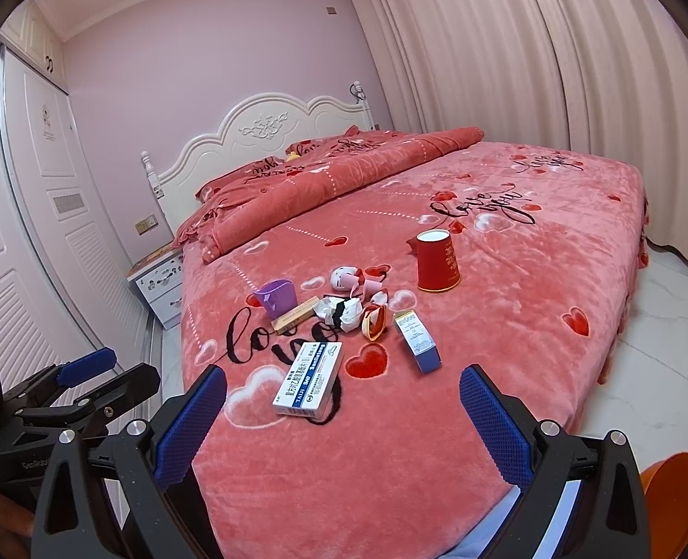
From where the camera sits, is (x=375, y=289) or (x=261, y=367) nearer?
(x=261, y=367)

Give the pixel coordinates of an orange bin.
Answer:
(674,506)

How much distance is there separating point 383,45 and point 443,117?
86.2cm

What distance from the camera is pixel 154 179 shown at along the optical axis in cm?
160.9

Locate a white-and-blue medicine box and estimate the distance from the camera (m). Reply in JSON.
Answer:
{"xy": [309, 379], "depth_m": 0.317}

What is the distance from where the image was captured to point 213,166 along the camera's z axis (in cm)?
181.2

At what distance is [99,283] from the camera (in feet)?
3.524

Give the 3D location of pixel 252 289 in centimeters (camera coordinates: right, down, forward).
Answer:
(-20.4, 2.2, 61.5)

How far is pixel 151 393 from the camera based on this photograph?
11.9 centimetres

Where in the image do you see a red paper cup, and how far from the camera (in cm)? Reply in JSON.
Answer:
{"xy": [437, 262], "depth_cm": 40.3}

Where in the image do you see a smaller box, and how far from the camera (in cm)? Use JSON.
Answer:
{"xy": [417, 341], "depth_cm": 29.7}

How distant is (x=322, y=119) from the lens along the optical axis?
6.862ft

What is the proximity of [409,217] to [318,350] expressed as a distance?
481 mm

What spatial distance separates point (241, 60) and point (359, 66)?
1.042 metres

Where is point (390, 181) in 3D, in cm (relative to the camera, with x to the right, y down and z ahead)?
(19.5, -40.6, 112.6)

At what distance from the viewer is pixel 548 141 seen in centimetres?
127.5

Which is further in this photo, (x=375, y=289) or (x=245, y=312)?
(x=245, y=312)

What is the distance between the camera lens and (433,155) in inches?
50.31

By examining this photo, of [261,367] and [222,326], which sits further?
[222,326]

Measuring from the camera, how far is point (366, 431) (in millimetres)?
259

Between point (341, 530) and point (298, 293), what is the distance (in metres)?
0.421
